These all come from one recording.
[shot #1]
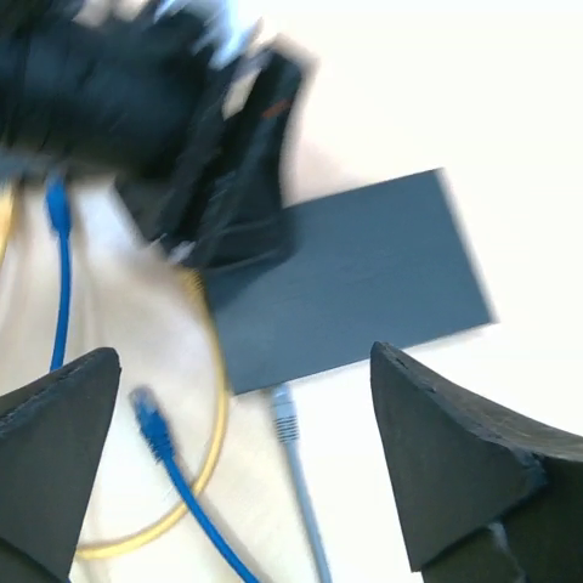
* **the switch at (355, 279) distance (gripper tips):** 5.5 inches
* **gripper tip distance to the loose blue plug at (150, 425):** 5.7 inches
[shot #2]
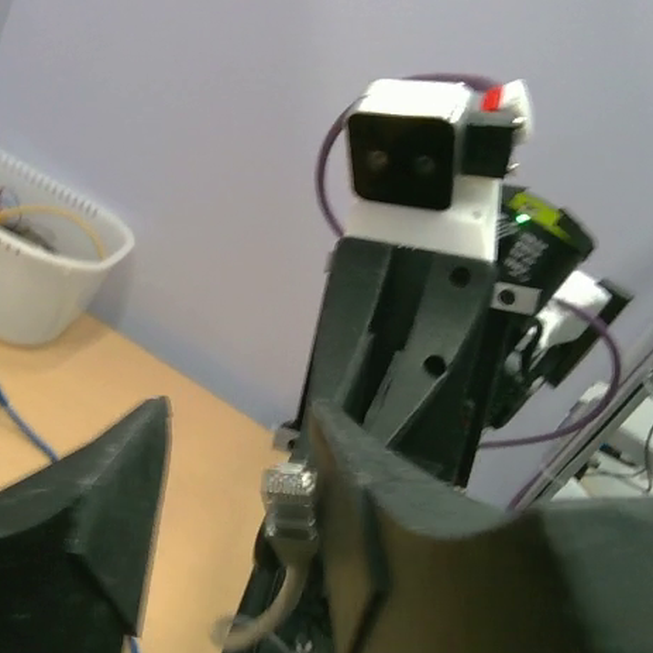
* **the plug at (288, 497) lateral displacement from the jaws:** right by 0.5 inches
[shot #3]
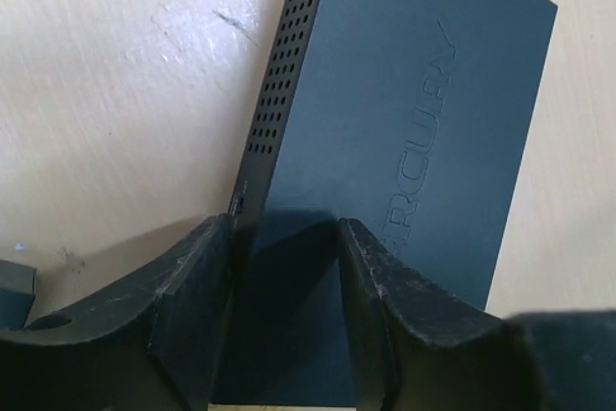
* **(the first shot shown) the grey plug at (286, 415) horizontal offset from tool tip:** right by 0.8 inches
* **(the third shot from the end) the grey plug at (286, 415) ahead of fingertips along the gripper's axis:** 1.6 inches
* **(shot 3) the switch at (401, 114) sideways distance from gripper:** right by 1.5 inches
